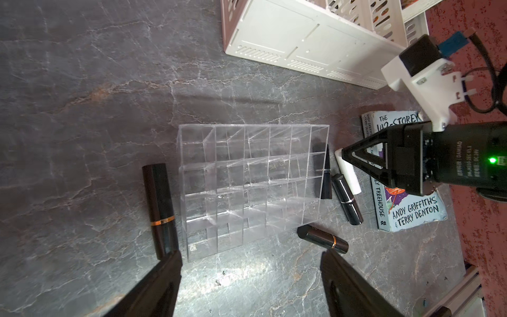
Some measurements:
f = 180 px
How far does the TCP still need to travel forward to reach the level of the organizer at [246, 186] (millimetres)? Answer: Approx. 113 millimetres.
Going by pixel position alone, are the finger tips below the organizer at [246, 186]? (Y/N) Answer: Y.
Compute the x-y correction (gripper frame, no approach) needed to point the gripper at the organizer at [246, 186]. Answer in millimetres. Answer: 6 millimetres left, then 37 millimetres down.
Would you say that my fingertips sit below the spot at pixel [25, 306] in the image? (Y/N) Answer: N.
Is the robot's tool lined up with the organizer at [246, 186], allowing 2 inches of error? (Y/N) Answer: Y
